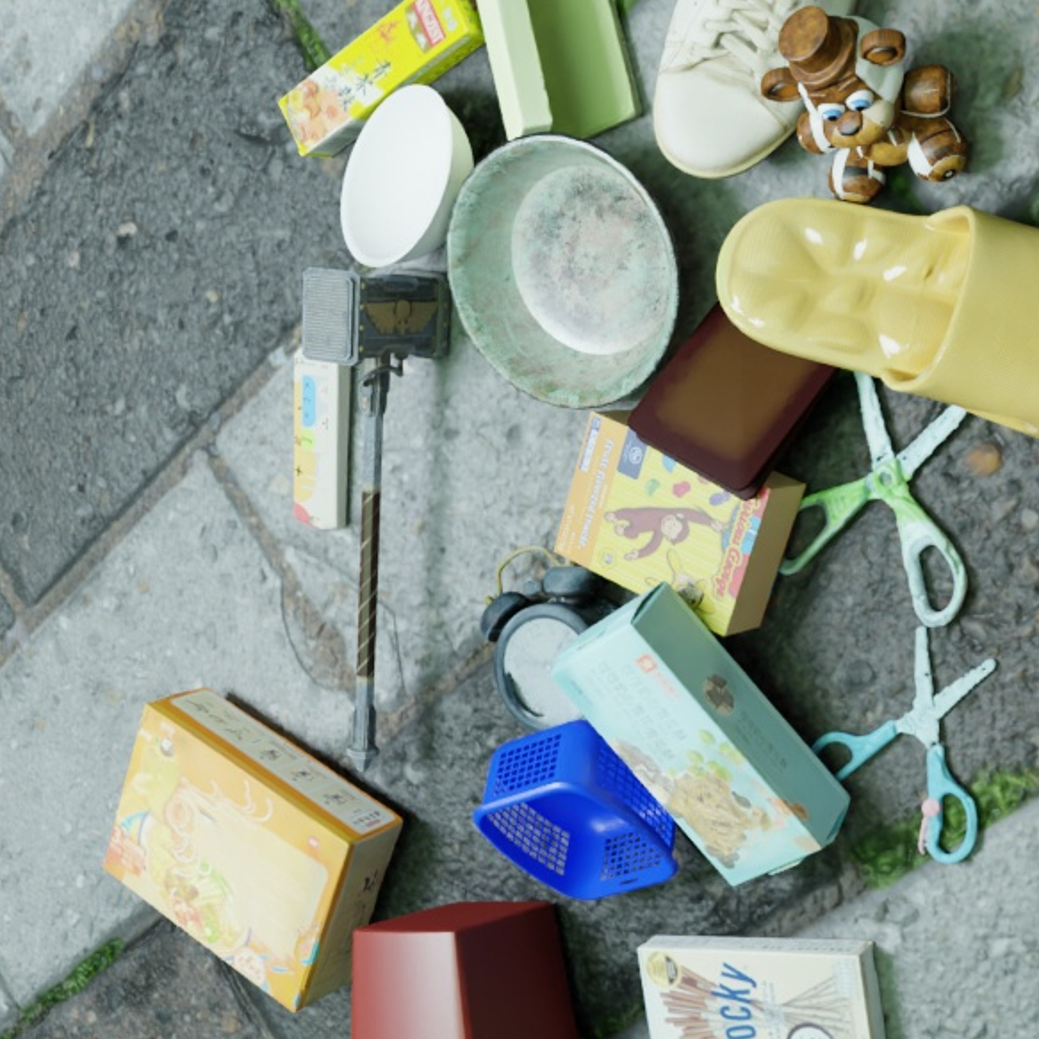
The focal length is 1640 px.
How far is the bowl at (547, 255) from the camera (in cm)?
94.6
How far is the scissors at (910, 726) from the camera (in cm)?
92.7
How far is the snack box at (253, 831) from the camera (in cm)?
115.5
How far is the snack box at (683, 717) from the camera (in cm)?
93.3
